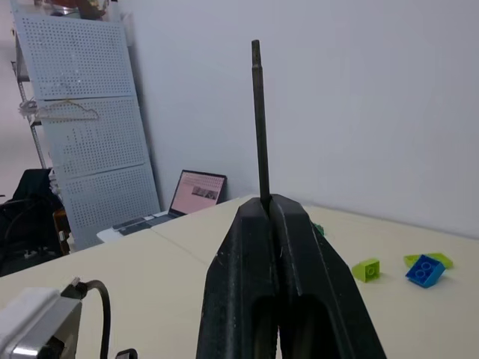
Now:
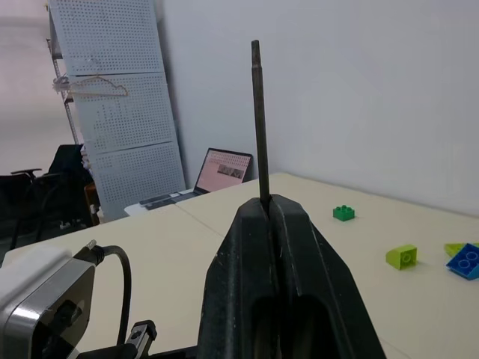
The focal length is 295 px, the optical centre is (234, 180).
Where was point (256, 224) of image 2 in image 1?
on the gripper
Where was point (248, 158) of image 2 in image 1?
[221, 180]
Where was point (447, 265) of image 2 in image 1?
[406, 275]
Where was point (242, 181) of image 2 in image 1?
[216, 202]
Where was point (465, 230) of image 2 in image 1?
[421, 242]
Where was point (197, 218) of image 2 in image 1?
[173, 241]
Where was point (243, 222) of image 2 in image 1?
on the gripper
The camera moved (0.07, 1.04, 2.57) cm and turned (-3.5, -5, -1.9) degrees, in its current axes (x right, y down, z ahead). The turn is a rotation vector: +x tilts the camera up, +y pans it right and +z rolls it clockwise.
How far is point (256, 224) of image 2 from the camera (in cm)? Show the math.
In image 1: it moves with the camera, so can't triangulate
Estimated depth: about 7.5 cm
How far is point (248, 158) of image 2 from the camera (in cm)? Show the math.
In image 1: (221, 180)
Lens distortion: small
Corrected for the turn = (221, 180) rotated by (3.5, 5, 1.9) degrees = (247, 162)
Shift in y = 162 - 158 = 4 px, too small to triangulate
Estimated depth: about 133.3 cm
